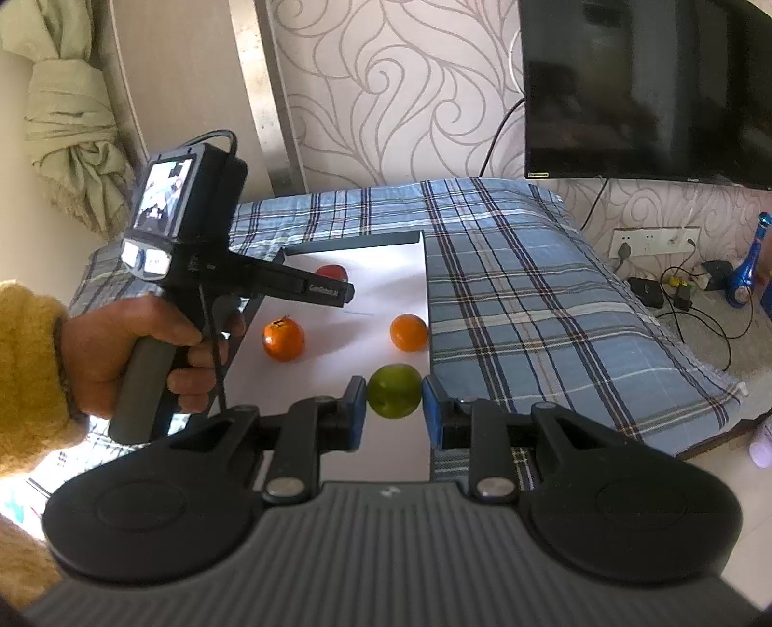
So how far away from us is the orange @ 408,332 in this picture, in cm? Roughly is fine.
29 cm.
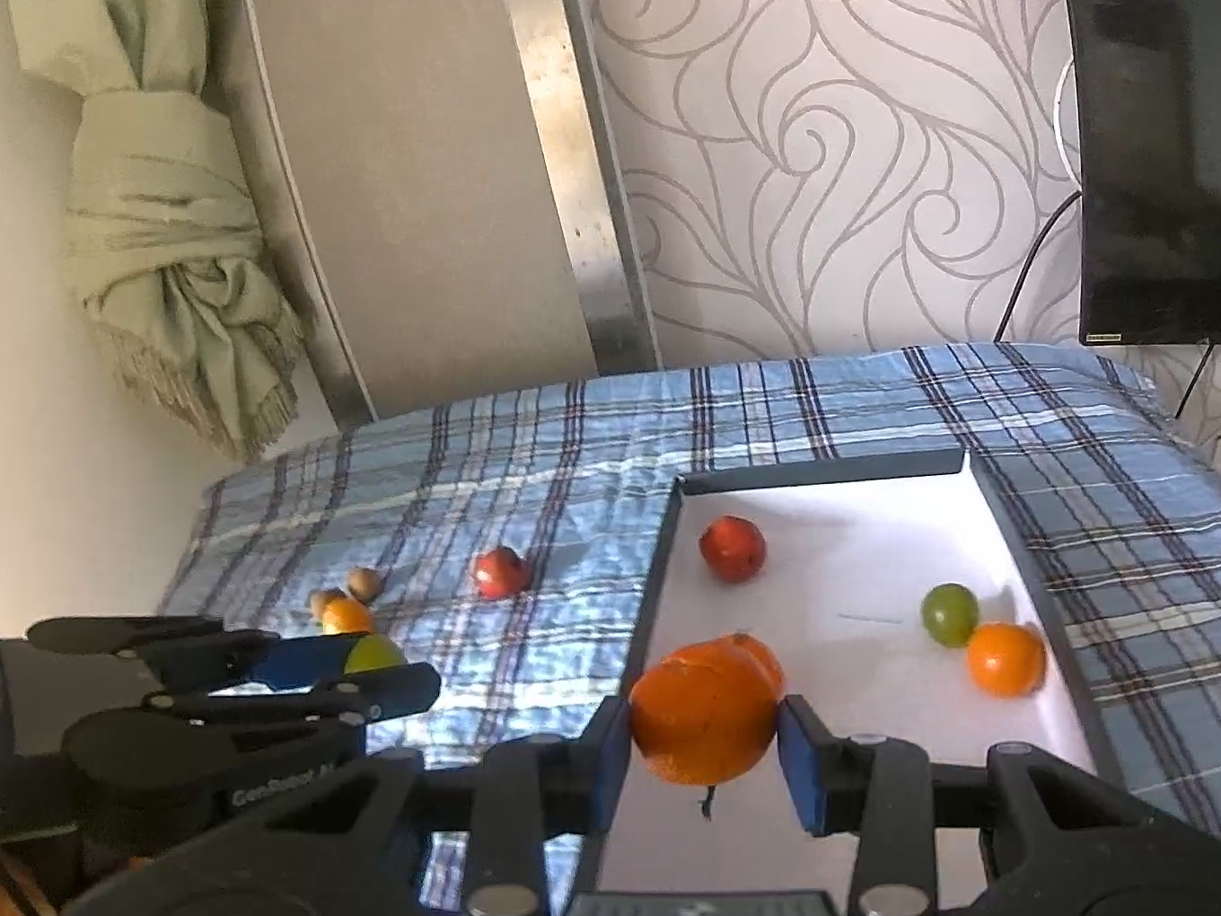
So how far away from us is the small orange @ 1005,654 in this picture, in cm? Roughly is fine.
25 cm.
